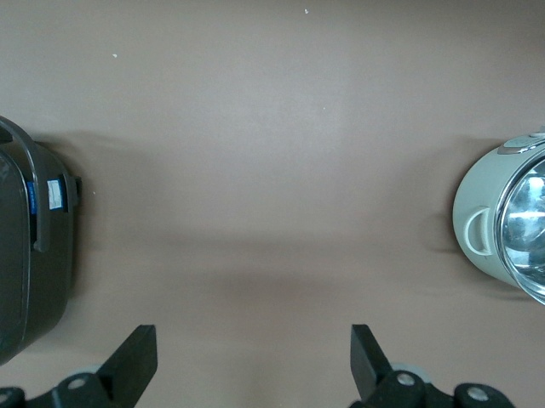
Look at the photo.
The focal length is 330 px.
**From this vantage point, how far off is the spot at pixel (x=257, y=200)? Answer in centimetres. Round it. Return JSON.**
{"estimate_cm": 60}

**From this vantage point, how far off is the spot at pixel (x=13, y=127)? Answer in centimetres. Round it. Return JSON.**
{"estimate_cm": 45}

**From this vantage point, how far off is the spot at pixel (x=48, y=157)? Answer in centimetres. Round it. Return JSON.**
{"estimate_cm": 51}

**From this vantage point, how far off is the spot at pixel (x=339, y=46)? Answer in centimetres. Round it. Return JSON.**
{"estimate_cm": 56}

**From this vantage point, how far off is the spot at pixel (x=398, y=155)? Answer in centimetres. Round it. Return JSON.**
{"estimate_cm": 58}

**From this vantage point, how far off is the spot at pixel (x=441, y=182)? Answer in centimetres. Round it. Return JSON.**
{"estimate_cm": 59}

